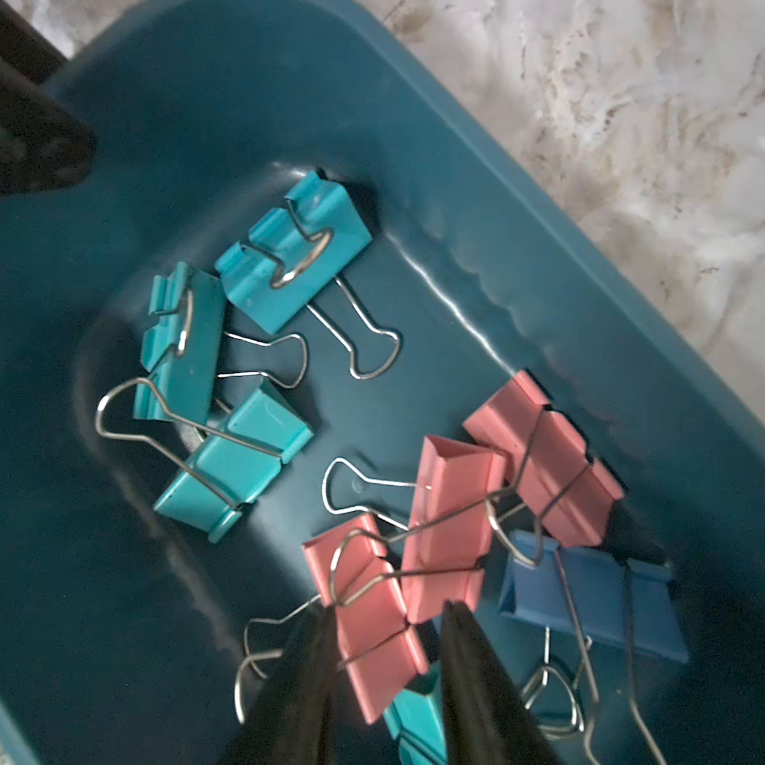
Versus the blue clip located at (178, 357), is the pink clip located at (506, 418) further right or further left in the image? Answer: right
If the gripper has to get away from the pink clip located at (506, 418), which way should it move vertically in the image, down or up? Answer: down
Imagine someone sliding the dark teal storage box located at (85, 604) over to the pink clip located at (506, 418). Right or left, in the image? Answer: right
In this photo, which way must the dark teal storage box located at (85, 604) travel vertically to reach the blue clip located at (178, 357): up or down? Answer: up
